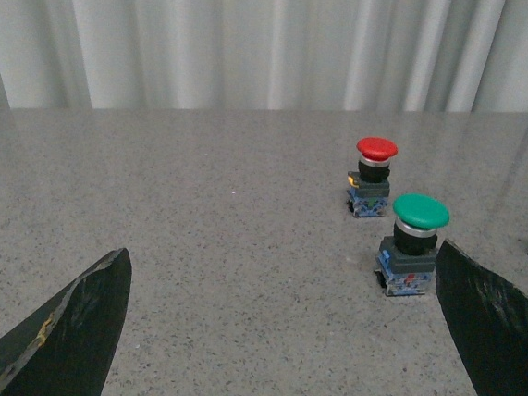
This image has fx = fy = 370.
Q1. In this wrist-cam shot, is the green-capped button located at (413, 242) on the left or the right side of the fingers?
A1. right

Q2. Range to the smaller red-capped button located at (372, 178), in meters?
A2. 0.359 m

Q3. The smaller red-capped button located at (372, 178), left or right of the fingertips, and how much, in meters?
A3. 0.116 m to the right

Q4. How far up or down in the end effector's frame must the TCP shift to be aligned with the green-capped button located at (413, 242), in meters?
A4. 0.105 m down

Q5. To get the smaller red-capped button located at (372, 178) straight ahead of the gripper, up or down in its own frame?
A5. down

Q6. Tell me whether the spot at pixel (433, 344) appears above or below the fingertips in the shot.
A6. below

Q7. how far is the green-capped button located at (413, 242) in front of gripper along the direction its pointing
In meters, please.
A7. 0.128 m

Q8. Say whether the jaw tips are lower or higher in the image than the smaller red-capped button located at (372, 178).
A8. lower

